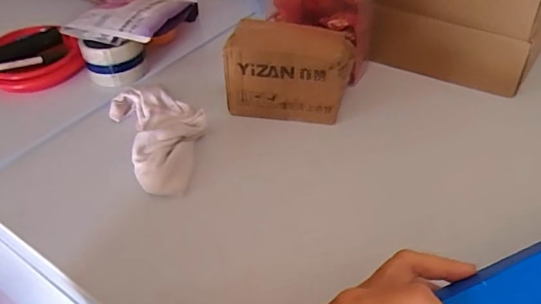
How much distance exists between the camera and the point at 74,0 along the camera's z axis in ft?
3.159

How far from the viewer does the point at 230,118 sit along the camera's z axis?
2.121 feet

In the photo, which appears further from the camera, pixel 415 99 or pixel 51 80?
pixel 51 80

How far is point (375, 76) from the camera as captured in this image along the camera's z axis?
0.711 meters

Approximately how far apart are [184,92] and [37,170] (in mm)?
219

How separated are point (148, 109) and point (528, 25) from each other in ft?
1.579

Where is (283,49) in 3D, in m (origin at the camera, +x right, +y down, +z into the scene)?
(0.016, -0.122, 0.579)

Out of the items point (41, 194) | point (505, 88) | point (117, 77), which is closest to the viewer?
point (41, 194)

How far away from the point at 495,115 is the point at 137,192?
1.458 ft

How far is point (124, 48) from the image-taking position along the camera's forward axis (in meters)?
0.693

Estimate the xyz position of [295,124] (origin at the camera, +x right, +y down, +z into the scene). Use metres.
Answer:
(0.033, -0.036, 0.630)

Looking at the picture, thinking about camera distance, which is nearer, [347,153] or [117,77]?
[347,153]

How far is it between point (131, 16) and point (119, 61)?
73mm

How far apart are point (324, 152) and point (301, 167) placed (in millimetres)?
35

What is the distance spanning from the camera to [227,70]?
2.004 ft

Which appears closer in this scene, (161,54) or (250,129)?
(250,129)

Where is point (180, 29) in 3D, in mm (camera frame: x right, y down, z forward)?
(-156, -215, 847)

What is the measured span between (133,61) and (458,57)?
17.93 inches

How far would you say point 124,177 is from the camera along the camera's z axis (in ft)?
2.032

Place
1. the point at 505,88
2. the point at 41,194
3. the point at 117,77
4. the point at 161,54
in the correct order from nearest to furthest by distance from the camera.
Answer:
the point at 41,194
the point at 505,88
the point at 117,77
the point at 161,54

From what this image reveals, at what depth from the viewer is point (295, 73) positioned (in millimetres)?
591

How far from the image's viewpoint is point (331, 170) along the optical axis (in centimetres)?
59.0

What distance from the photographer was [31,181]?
59.4 centimetres
